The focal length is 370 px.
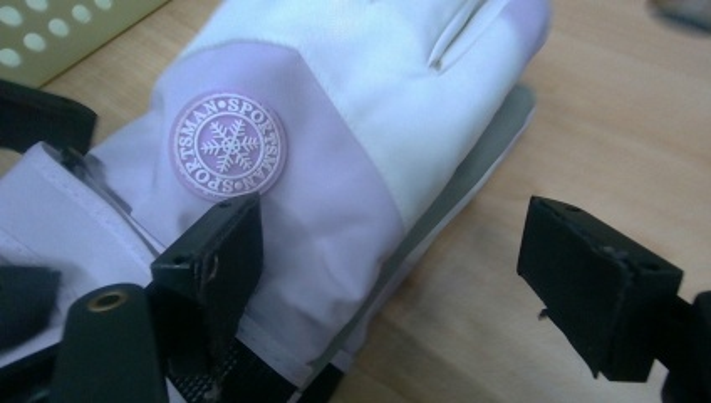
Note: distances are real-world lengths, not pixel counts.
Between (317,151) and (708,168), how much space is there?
17.3cm

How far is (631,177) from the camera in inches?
6.19

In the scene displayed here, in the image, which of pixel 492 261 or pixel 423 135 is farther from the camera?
pixel 492 261

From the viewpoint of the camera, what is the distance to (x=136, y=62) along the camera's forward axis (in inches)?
8.71

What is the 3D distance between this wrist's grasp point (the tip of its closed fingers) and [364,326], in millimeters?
41

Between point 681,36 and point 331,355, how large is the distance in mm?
249

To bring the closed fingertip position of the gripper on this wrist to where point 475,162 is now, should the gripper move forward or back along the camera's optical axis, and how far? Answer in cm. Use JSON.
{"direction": "forward", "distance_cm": 2.8}

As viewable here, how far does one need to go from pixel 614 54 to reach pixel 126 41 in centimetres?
29.1

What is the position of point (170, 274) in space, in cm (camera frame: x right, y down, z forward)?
(-3.1, 1.2, 6.2)

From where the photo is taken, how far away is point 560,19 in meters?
0.214

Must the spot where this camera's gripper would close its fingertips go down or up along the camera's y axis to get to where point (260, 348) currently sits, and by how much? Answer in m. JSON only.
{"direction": "down", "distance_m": 0.029}

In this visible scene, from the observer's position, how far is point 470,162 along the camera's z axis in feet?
0.460

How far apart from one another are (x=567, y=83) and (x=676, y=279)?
6.22 inches

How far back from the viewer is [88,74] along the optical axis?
0.716 feet

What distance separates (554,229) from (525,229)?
1.3 centimetres

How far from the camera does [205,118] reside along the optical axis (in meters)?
0.090

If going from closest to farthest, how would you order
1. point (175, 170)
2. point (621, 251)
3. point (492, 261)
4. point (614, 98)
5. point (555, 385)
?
point (621, 251) < point (175, 170) < point (555, 385) < point (492, 261) < point (614, 98)

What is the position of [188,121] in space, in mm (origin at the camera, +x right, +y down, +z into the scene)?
(-41, -20, 90)

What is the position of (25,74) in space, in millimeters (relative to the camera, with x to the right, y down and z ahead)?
(-184, -71, 203)

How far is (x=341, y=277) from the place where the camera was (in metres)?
0.095

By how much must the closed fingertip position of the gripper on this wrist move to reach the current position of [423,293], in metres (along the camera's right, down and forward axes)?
(0.017, 0.028, 0.026)

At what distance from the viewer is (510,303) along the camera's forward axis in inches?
5.29

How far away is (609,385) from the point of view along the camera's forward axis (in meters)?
0.116

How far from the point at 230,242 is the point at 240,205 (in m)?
0.013

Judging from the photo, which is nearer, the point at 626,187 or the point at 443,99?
the point at 443,99

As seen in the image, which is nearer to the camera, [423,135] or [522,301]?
[423,135]

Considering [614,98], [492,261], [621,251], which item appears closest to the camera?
[621,251]
